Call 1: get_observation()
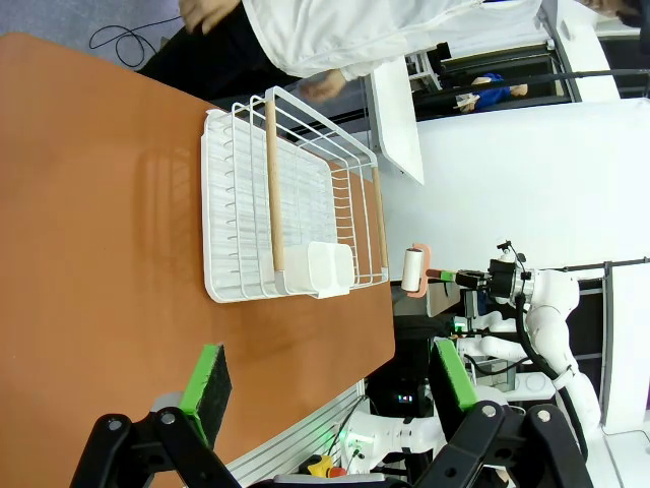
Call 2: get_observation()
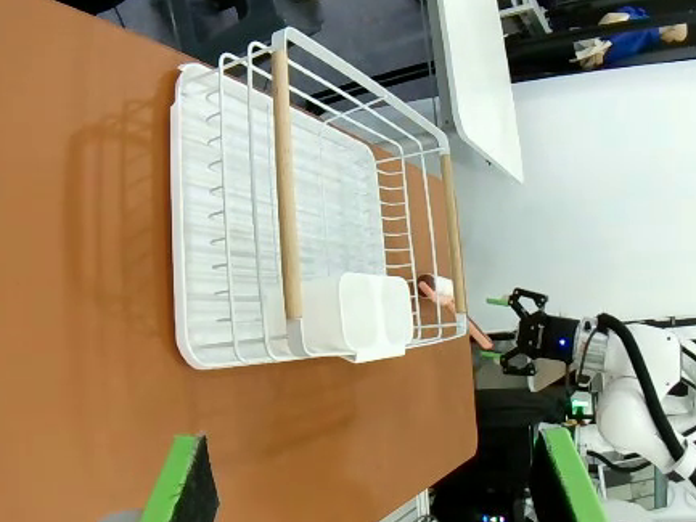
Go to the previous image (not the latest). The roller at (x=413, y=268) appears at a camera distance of 90 cm.
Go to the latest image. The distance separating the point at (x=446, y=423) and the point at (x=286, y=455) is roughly 51 cm.
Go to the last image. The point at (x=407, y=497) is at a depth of 88 cm.
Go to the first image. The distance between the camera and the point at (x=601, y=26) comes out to 249 cm.
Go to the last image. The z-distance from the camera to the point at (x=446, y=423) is 107 cm.
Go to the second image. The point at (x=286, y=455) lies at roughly 64 cm from the camera.
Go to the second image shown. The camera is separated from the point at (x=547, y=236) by 234 cm.
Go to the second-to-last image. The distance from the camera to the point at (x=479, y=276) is 83 cm.
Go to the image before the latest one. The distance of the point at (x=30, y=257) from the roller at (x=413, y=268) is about 81 cm.
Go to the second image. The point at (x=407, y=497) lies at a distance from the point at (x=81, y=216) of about 68 cm.
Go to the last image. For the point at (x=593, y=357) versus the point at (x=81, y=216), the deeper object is the point at (x=593, y=357).
